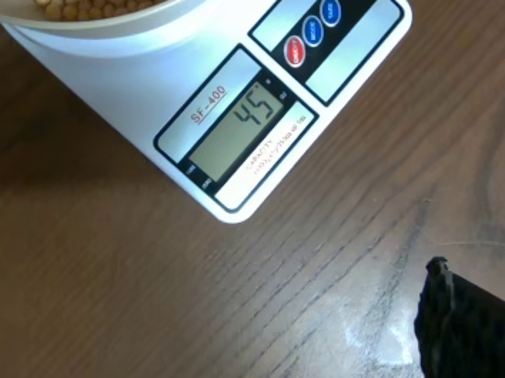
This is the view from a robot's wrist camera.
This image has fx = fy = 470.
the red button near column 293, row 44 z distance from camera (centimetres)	24.1
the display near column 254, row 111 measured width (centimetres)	2.0
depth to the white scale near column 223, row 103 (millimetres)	237
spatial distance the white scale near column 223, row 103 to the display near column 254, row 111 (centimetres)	1.7
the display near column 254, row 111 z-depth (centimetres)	23.8
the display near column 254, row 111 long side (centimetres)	5.2
